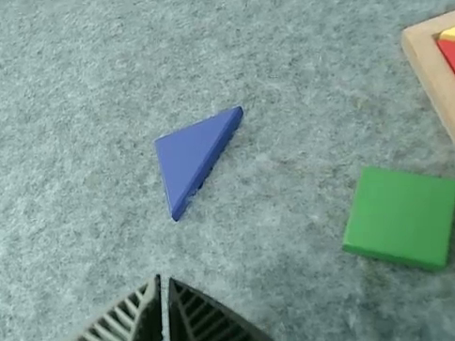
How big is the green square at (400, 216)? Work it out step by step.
Physical size ≈ 3.5 cm
Opposite edges: (392, 261), (409, 172)
Size in the image = sqrt((409 - 392)^2 + (261 - 172)^2) = 91 px
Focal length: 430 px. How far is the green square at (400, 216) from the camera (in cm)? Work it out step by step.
Depth = focal length * physical size / size in the image = 430 * 3.5 / 91 = 16.5 cm
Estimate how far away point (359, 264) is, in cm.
16.3
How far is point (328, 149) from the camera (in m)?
0.19
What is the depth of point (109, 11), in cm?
27.2
